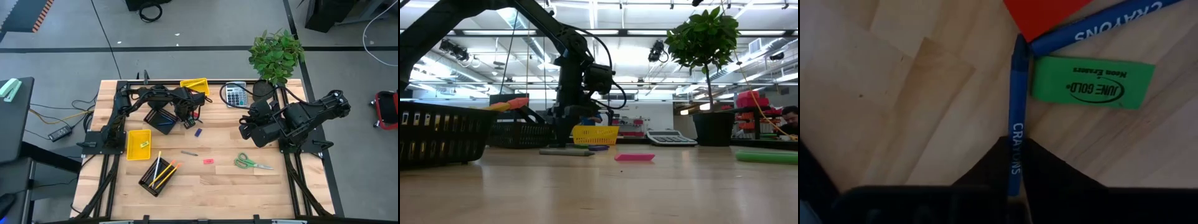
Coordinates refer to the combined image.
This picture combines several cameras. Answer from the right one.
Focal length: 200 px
- What distance is there between the flat green rectangular eraser at (1092,83) and the short blue wax crayon at (1015,106)? Use cm. Format: JSON
- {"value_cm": 3}
- If I'm looking through this camera, how far away is the flat green rectangular eraser at (1092,83)? Use cm. Format: JSON
- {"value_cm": 9}
- Let me know the depth of the red eraser at (1045,12). Use cm. Format: JSON
- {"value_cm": 7}
